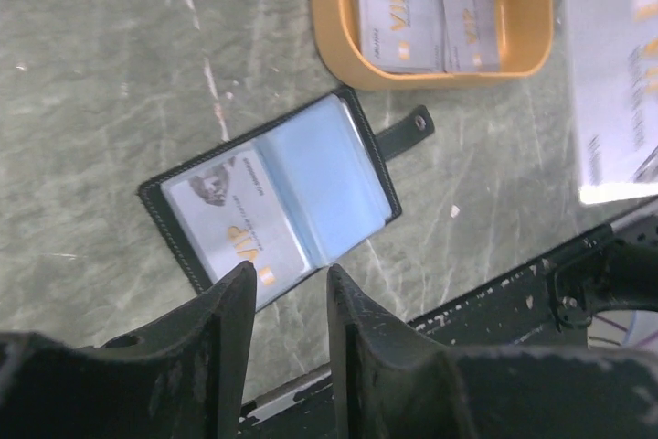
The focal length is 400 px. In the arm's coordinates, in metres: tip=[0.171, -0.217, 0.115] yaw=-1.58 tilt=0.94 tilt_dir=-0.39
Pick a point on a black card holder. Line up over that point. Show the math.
Black card holder: at (411, 130)
Spot straight below the gripper: (222, 244)
Gap right in the picture ≈ 0.147 m
Gap up in the picture ≈ 0.082 m
Picture right, in the arm's axes = (cos(yaw), sin(yaw)) = (cos(-1.58), sin(-1.58)) = (-0.009, -1.000)
Picture up, in the arm's axes = (-sin(yaw), cos(yaw)) = (1.000, -0.009)
Move = gap right × picture right + gap up × picture up = 0.147 × (-0.009, -1.000) + 0.082 × (1.000, -0.009) = (0.081, -0.148) m
Goal = tip + move = (0.171, -0.217) + (0.081, -0.148) = (0.252, -0.365) m
Length of the move = √(0.081² + (-0.148)²) = 0.169 m
Lined up to begin with (within 0.02 m)? 0.169 ≥ 0.02, so no
